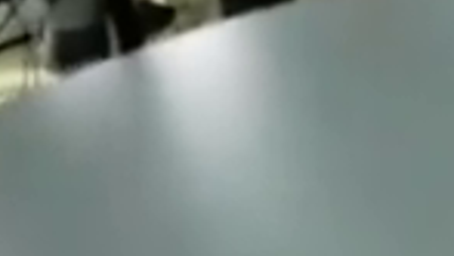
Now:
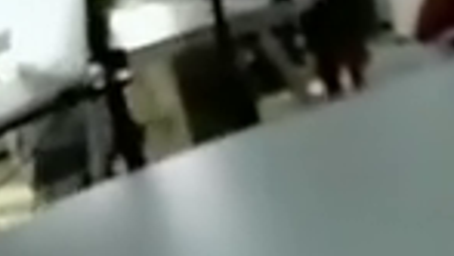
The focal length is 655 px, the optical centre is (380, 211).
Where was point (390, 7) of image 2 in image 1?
out of view
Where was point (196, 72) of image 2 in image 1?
out of view
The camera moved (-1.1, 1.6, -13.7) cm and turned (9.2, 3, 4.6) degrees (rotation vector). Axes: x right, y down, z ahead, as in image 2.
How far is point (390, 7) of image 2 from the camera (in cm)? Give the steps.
Match in image 1: out of view, so can't triangulate
Depth by eye ≈ 441.8 cm
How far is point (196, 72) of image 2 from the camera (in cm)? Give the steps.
Match in image 1: out of view, so can't triangulate
Depth by eye ≈ 279.8 cm
